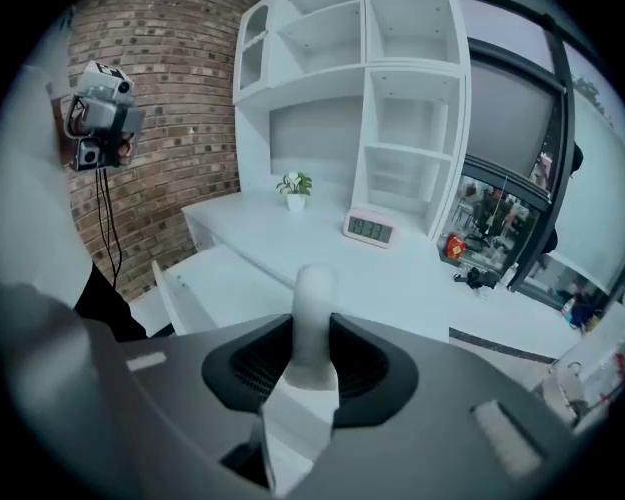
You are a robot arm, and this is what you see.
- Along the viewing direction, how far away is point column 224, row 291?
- About 337 millimeters
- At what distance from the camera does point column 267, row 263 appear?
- About 294 millimeters
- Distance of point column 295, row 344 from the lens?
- About 106 millimeters
